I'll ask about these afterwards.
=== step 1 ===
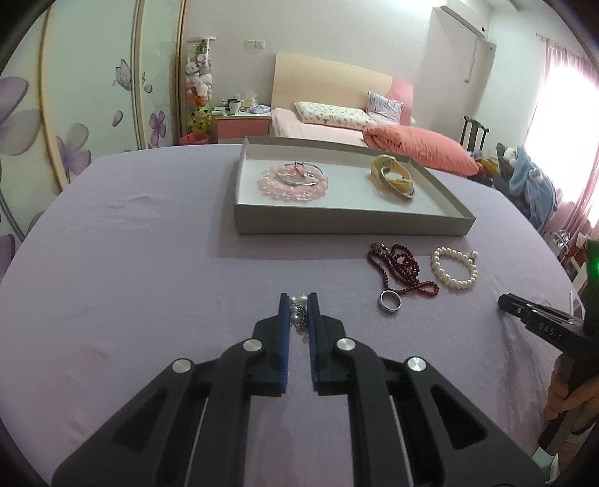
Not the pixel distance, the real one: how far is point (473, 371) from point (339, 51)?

Straight line: 2424 mm.

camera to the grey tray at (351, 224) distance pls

Maybe 234 mm.

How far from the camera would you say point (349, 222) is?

Point (349, 222) sits about 230 mm away.

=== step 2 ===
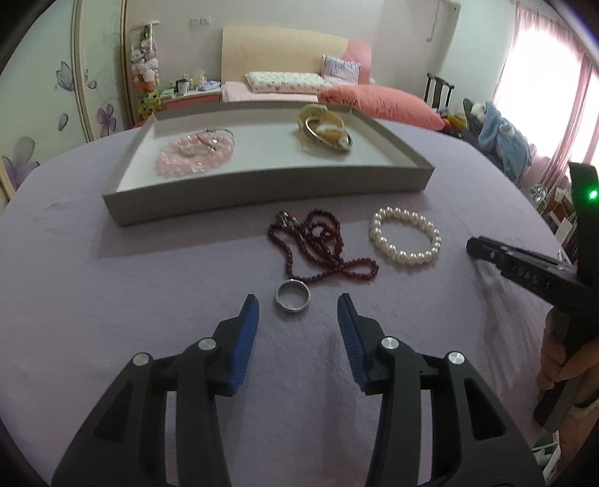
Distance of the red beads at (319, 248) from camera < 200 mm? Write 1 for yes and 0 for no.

1

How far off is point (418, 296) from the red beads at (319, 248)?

Somewhere around 83 mm.

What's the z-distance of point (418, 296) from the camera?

150 mm, roughly.

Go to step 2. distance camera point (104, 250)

136 mm from the camera.

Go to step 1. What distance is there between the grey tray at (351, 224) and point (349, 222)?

Roughly 6 mm in a straight line.

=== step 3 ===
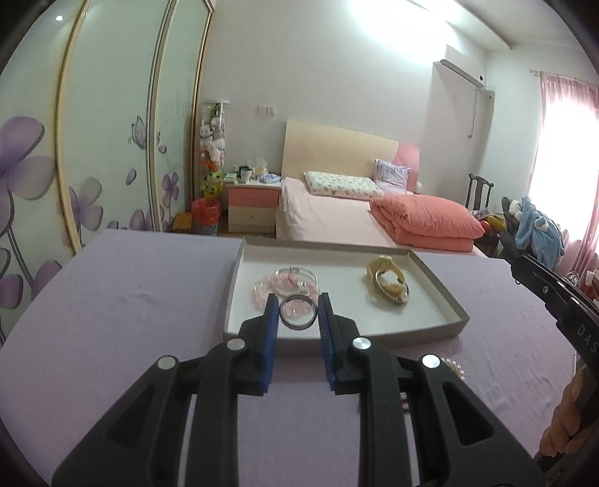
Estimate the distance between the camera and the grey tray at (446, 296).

Maybe 310 mm.

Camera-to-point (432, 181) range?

Roughly 2403 mm from the viewpoint.

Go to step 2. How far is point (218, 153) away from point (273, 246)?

Roughly 130 mm in a straight line.

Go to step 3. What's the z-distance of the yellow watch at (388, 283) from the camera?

About 331 mm from the camera.

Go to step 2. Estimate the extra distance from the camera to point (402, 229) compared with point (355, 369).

My estimate is 115 mm.

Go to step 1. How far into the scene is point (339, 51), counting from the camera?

Close to 1575 mm.

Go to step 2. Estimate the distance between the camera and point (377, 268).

Maybe 159 mm.

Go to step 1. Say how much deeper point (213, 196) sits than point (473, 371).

Something like 129 mm.

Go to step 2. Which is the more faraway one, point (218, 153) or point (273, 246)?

That would be point (218, 153).

